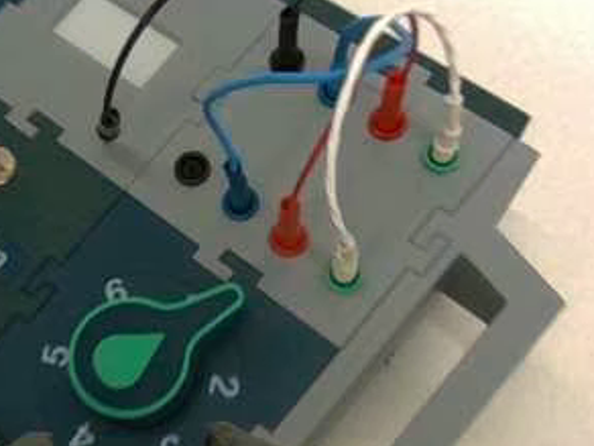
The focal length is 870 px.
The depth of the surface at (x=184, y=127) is 13.3 inches.
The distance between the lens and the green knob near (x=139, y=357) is 11.0 inches.
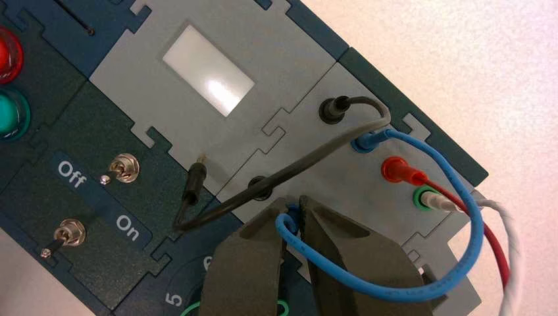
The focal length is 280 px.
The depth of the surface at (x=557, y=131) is 8.3 inches.
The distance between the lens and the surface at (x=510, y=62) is 8.2 inches.
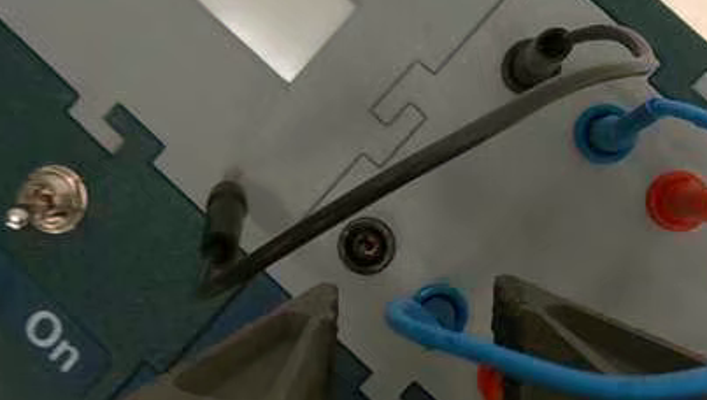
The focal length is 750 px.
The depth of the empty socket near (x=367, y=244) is 7.0 inches.
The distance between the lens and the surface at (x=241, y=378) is 3.7 inches.
